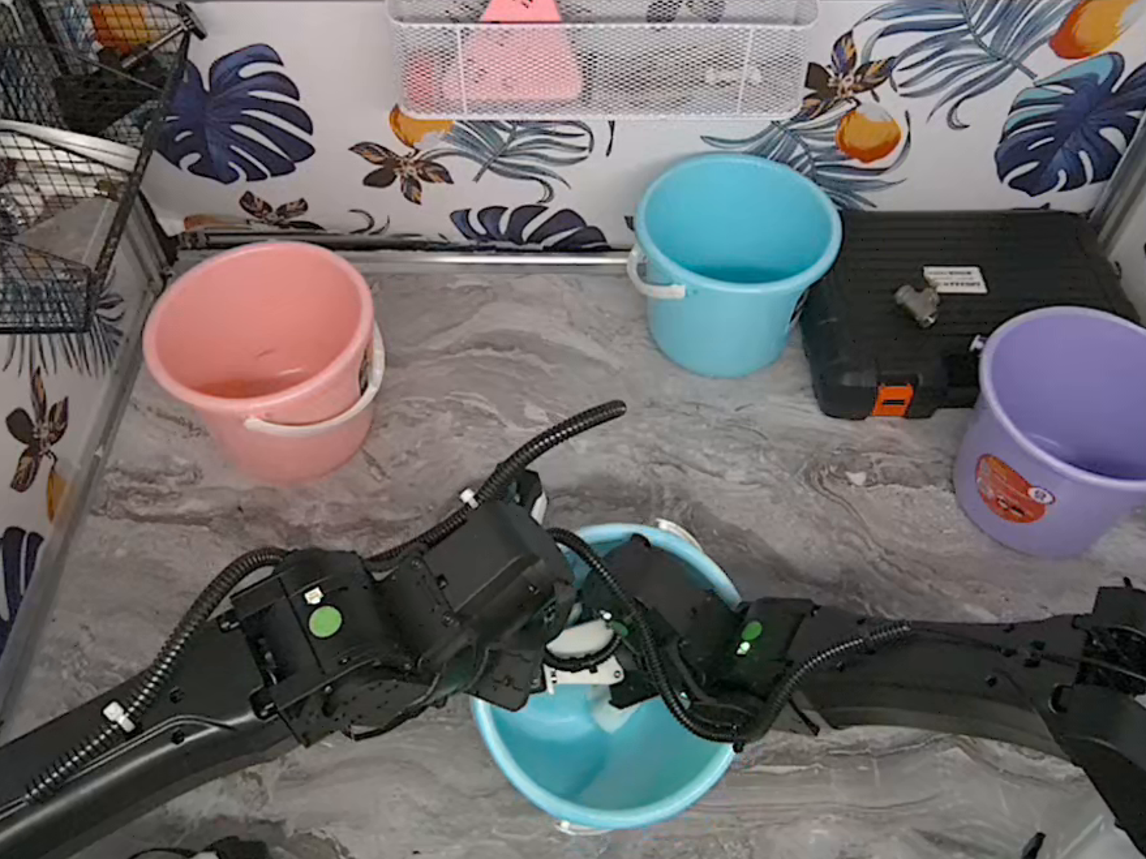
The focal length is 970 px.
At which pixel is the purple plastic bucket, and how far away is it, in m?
(1078, 417), 0.882 m
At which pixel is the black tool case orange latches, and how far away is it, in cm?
(895, 322), 108.2 cm
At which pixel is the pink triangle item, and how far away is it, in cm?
(520, 41), 93.9 cm
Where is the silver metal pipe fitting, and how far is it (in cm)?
(923, 304), 107.7 cm
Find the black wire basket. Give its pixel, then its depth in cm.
(4, 189), 84.6 cm
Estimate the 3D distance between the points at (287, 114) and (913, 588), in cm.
84.7
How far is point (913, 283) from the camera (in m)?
1.10
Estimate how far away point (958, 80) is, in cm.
106.3
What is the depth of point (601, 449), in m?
1.07
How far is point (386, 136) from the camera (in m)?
1.13
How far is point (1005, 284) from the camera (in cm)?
111.9
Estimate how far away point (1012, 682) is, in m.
0.50
